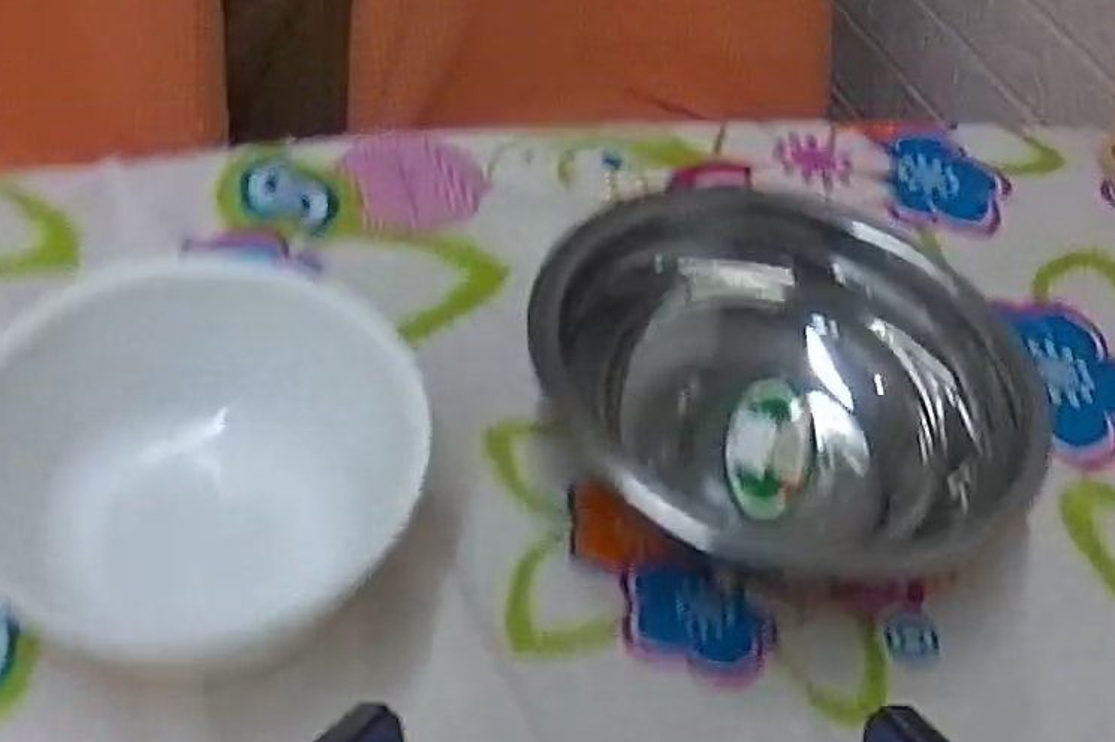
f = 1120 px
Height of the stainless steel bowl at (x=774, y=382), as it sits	4 centimeters
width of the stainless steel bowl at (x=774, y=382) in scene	14 centimeters
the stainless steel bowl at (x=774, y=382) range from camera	33 centimeters
